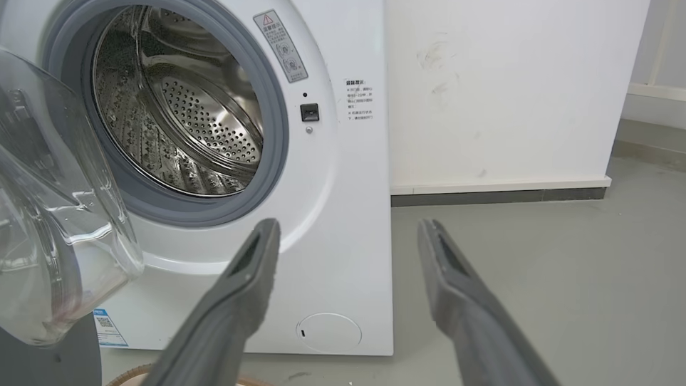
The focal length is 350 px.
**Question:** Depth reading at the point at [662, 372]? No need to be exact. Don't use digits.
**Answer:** Twenty-three inches.

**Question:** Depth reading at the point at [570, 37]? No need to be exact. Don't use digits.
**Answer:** Thirty-five inches.

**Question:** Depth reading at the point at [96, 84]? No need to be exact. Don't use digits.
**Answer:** Twenty-one inches.

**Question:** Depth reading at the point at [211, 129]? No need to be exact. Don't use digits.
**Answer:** Thirty-four inches.

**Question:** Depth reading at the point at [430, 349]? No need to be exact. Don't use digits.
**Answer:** Twenty-seven inches.

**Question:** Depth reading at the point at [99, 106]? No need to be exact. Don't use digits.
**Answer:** Twenty-two inches.

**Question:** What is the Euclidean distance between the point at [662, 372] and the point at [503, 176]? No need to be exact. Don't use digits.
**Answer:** Twenty-four inches.

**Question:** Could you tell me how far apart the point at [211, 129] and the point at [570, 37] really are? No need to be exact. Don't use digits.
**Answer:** Thirty-six inches.

